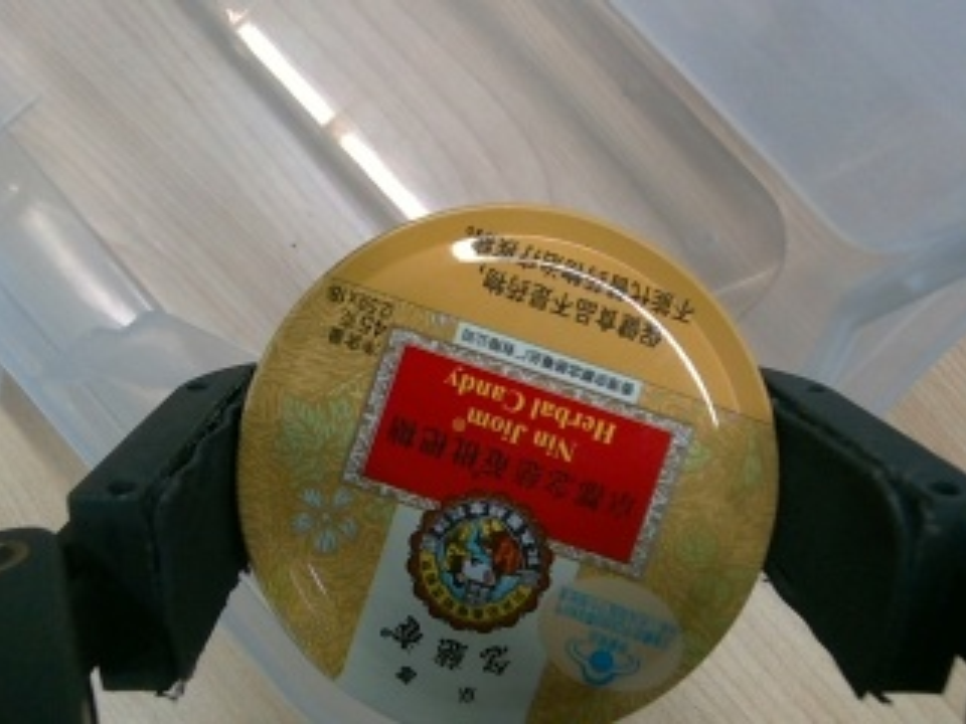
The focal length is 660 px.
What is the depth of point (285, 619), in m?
0.082
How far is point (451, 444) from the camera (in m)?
0.079
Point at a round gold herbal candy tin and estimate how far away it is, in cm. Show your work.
Location: (508, 466)
Edge pixels: (239, 464), (774, 464)
Span in the image = 774 - 239 = 535 px
Real span ~ 6.5 cm
Distance from the camera = focal length * real span / span in the image = 660 * 6.5 / 535 = 8.0 cm
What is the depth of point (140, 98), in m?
0.219
